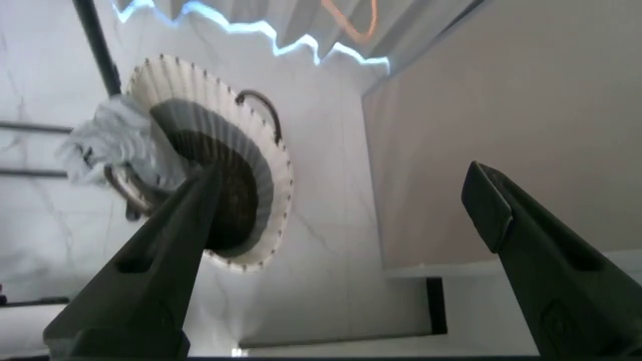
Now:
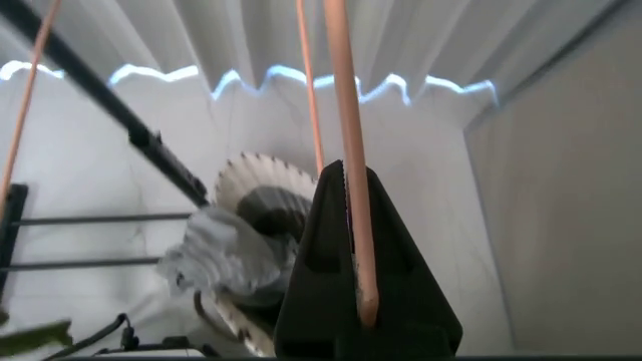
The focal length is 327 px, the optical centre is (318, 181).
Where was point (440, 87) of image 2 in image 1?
[346, 55]
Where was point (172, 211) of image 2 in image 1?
[59, 124]
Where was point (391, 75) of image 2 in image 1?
[306, 36]
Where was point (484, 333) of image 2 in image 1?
[361, 259]
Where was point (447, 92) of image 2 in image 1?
[352, 61]
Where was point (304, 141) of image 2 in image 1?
hidden
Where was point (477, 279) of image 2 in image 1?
[360, 216]
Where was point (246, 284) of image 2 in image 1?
[155, 176]
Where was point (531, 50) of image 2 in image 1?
[418, 34]
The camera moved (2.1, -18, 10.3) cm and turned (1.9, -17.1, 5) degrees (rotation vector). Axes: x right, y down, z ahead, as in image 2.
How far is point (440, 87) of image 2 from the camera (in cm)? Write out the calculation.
In image 1: (346, 55)
Lens distortion: small
Without the rotation = (346, 55) rotated by (-1.9, 17.1, -5) degrees = (437, 53)
Disparity in y = 53 − 87 = -34 px
Pixels from centre = 53 − 181 = -128 px
Depth = (focal length × move down − pixels from centre × move ahead) / disparity = (327 × (-18) − (-128) × 10.3) / (-34) = (-5886 − (-1318.4)) / (-34) = -4567.6 / (-34) = 134.3 cm
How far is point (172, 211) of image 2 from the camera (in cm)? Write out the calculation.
In image 1: (59, 124)
Lens distortion: small
Without the rotation = (59, 124) rotated by (-1.9, 17.1, -5) degrees = (188, 159)
Disparity in y = 159 − 211 = -52 px
Pixels from centre = 159 − 181 = -22 px
Depth = (focal length × move down − pixels from centre × move ahead) / disparity = (327 × (-18) − (-22) × 10.3) / (-52) = (-5886 − (-226.6)) / (-52) = -5659.4 / (-52) = 108.8 cm
